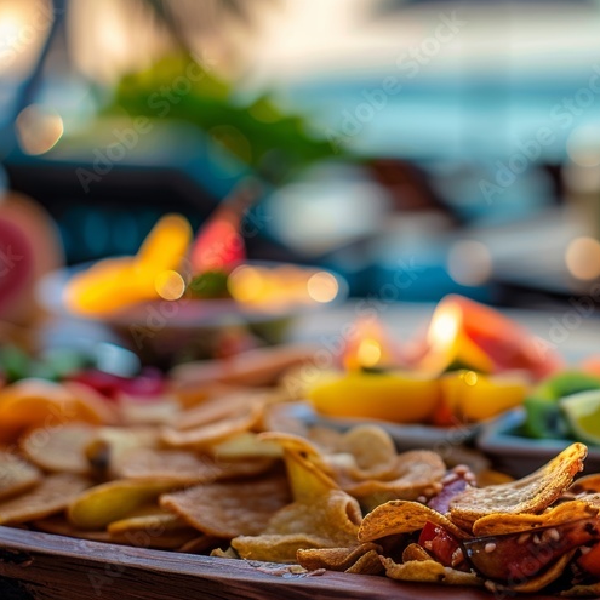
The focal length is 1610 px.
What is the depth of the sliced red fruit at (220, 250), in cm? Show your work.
Endpoints: (217, 218), (217, 271)
Physical size ~ 3.6 cm
Size in pixels = 271 - 218 = 53 px
Depth = focal length * physical size / size in pixels = 1610 * 3.6 / 53 = 109.4 cm
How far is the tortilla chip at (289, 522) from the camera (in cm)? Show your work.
Endpoints: (231, 548), (362, 513)
Physical size ~ 4.2 cm
Size in pixels = sqrt((362 - 231)**2 + (548 - 513)**2) = 136 px
Depth = focal length * physical size / size in pixels = 1610 * 4.2 / 136 = 49.7 cm
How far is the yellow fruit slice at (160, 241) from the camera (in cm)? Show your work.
Endpoints: (182, 215), (154, 268)
Physical size ~ 3.7 cm
Size in pixels = sqrt((182 - 154)**2 + (268 - 215)**2) = 60 px
Depth = focal length * physical size / size in pixels = 1610 * 3.7 / 60 = 99.3 cm
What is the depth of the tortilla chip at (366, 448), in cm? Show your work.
Endpoints: (341, 447), (396, 447)
Physical size ~ 1.9 cm
Size in pixels = 396 - 341 = 55 px
Depth = focal length * physical size / size in pixels = 1610 * 1.9 / 55 = 55.6 cm
